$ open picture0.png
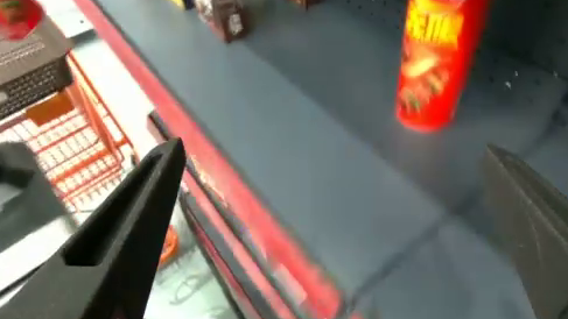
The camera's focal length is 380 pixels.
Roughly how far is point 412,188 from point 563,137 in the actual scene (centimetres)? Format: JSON {"estimate_cm": 16.5}
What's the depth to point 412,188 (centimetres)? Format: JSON {"estimate_cm": 35.7}
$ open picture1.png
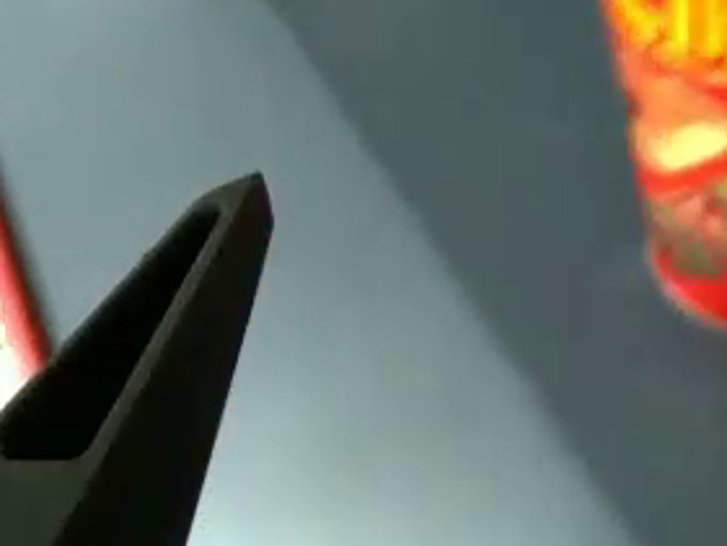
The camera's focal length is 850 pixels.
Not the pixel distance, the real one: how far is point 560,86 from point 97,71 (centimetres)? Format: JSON {"estimate_cm": 19.9}
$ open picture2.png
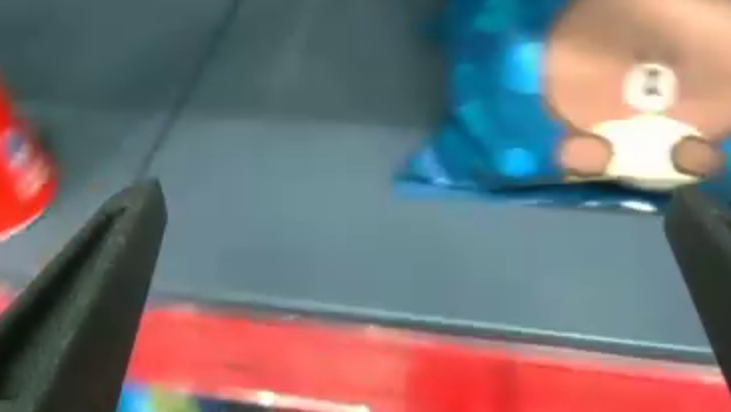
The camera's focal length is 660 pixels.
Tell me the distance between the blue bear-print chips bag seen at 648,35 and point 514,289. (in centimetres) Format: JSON {"estimate_cm": 11.5}
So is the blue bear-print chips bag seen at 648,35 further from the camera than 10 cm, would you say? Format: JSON {"estimate": true}
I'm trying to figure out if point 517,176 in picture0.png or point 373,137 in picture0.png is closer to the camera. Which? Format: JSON {"estimate": "point 517,176 in picture0.png"}
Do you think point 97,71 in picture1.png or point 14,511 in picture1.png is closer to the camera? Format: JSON {"estimate": "point 14,511 in picture1.png"}
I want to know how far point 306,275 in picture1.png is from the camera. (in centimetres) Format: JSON {"estimate_cm": 30.1}
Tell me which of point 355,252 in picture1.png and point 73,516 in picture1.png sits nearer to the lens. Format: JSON {"estimate": "point 73,516 in picture1.png"}
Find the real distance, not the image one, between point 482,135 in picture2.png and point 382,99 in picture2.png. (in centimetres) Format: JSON {"estimate_cm": 9.6}
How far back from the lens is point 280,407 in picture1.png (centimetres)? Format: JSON {"estimate_cm": 28.2}
